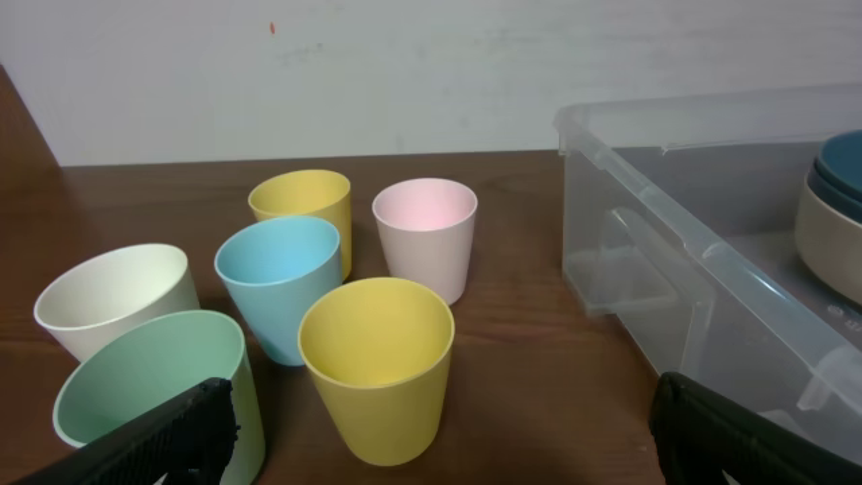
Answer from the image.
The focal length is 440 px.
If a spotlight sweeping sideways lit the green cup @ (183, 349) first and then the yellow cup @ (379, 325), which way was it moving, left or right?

right

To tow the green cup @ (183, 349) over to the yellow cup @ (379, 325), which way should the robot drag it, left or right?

right

